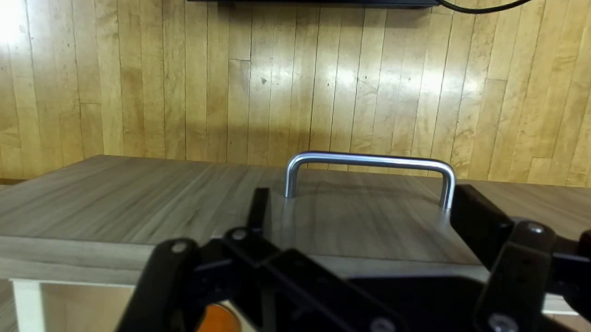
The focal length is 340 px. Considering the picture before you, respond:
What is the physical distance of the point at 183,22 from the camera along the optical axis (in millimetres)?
869

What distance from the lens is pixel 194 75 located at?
2.940ft

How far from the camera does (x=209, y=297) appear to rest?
11.4 centimetres

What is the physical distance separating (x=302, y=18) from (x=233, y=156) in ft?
1.328

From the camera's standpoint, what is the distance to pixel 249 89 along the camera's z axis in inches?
35.53

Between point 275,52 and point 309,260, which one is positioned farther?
point 275,52

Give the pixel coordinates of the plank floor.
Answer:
(139, 92)

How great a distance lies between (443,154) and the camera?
3.069 feet

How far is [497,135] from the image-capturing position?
924 millimetres

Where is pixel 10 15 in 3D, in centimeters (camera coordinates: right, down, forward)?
(-74.7, -39.2, 88.0)

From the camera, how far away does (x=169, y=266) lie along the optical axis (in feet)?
0.323

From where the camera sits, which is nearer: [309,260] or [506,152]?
[309,260]

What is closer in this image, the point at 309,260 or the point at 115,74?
the point at 309,260

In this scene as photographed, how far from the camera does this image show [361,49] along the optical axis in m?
0.881

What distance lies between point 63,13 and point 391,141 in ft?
3.014

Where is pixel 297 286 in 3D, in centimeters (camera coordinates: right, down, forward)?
(0.0, 3.0, 8.5)

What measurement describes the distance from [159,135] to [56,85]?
299 mm

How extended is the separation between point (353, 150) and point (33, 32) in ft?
2.948

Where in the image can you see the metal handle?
(369, 159)
